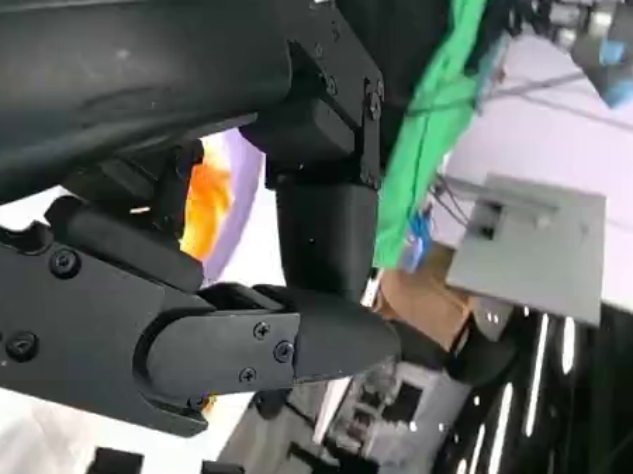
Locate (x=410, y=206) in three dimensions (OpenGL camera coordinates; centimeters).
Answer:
(16.6, 5.5, -99.6)

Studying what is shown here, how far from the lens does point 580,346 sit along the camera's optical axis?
4680 millimetres

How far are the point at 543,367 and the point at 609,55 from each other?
4287mm

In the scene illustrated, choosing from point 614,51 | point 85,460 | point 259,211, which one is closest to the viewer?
point 85,460

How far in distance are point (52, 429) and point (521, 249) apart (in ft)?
4.163

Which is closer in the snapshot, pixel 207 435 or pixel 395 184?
pixel 207 435

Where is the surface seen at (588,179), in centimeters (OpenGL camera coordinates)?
(103.6, 22.1, -213.8)

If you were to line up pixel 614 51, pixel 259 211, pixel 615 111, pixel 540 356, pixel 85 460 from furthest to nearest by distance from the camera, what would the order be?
1. pixel 540 356
2. pixel 615 111
3. pixel 614 51
4. pixel 259 211
5. pixel 85 460

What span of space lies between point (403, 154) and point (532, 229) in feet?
2.380

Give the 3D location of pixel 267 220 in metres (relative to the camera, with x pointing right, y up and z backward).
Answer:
(-0.055, 0.019, -0.623)

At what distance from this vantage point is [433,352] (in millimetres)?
2246

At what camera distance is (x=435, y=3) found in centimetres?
73.9

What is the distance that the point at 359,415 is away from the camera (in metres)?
5.545

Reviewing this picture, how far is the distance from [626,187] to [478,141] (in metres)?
0.567

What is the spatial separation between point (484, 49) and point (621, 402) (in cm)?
368.0

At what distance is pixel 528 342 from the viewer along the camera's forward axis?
5.020m

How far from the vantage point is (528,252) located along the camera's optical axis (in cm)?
139.7

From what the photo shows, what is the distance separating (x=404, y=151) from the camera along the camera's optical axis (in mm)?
886

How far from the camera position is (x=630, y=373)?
13.032 feet

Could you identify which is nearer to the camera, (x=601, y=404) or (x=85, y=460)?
(x=85, y=460)

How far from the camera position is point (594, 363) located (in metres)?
4.314

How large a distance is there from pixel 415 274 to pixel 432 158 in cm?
37.6

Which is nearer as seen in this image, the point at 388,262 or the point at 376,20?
the point at 376,20
